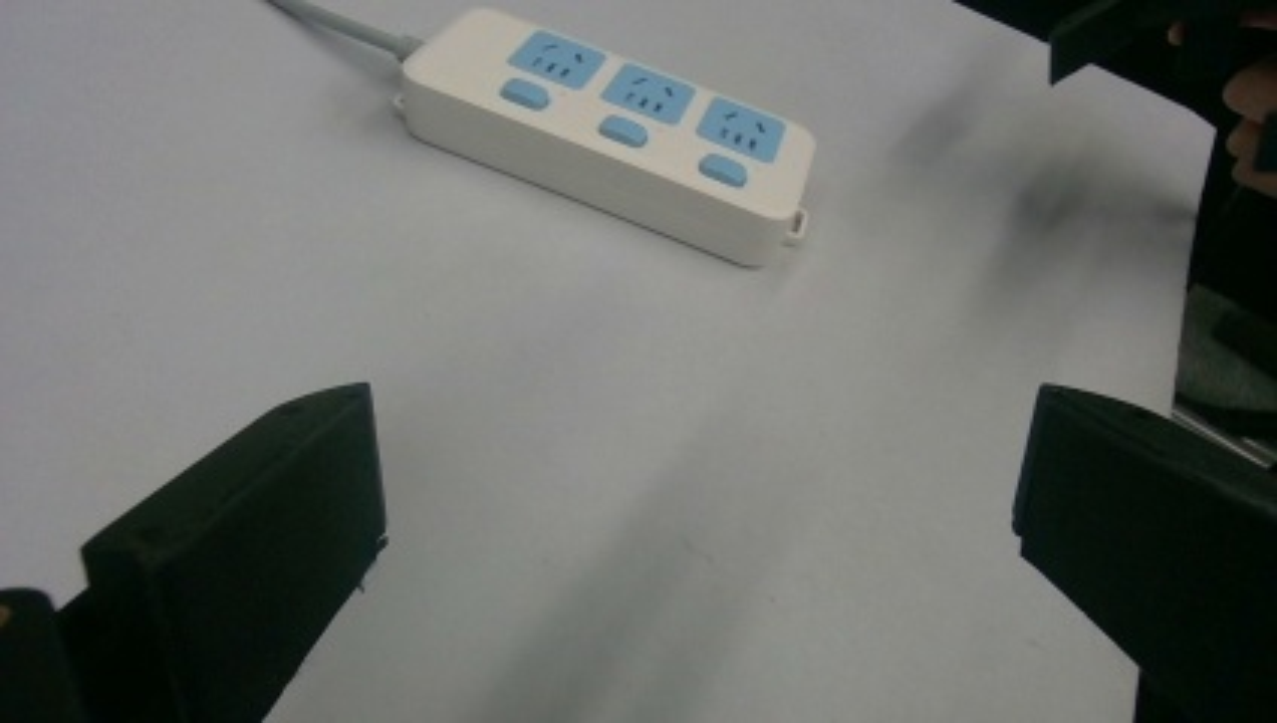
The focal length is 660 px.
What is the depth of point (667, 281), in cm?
25.7
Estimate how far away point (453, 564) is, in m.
0.181
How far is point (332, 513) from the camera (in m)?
0.077
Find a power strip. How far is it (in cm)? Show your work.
Position in the image: (519, 97)
Opposite edges: (409, 54), (800, 206)
Apparent size = √((800 - 409)² + (206 - 54)²) = 420 px
True size ≈ 16.8 cm
Depth = focal length · true size / apparent size = 660 · 16.8 / 420 = 26.4 cm
